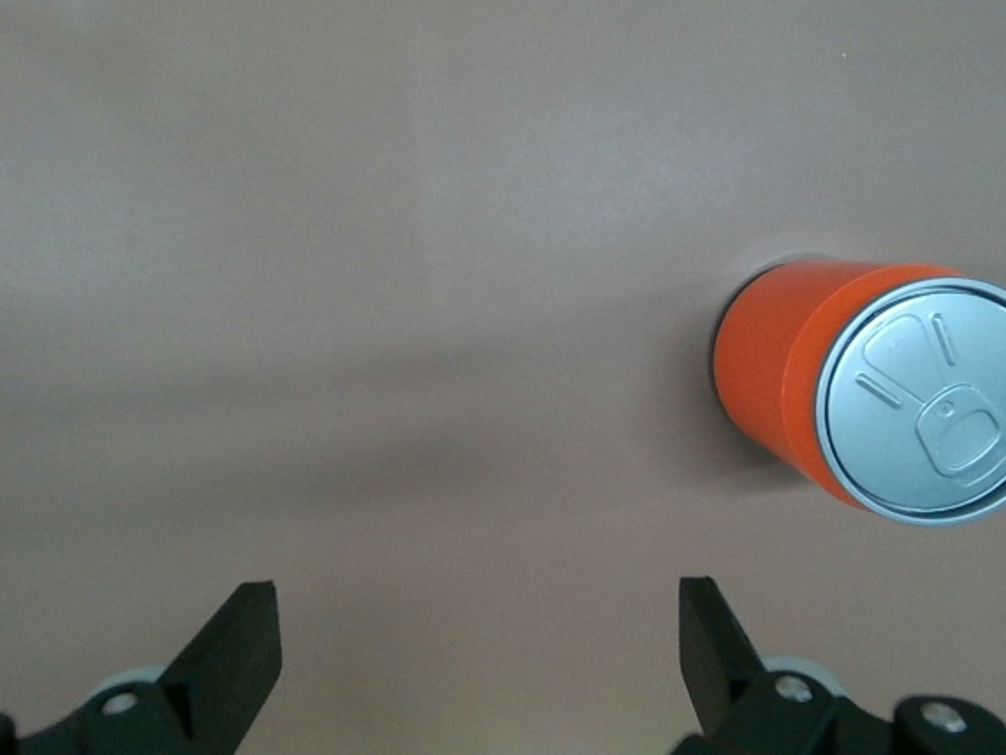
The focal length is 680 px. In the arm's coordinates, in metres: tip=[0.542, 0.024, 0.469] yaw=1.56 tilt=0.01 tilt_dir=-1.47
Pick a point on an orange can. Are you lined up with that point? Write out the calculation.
Orange can: pixel (904, 382)
Spot straight below the gripper: (513, 345)
Gap right in the picture ~ 0.257 m
Gap up in the picture ~ -0.002 m
Picture right, in the arm's axes = (cos(yaw), sin(yaw)) = (cos(1.56), sin(1.56)) = (0.011, 1.000)
Picture up, in the arm's axes = (-sin(yaw), cos(yaw)) = (-1.000, 0.011)
Move = gap right * picture right + gap up * picture up = 0.257 * (0.011, 1.000) + (-0.002) * (-1.000, 0.011) = (0.005, 0.257) m
New position = tip + move = (0.542, 0.024) + (0.005, 0.257) = (0.547, 0.281) m
Distance to move = sqrt(0.005**2 + 0.257**2) = 0.257 m
Lined up (within 0.02 m)? 0.257 >= 0.02, so no
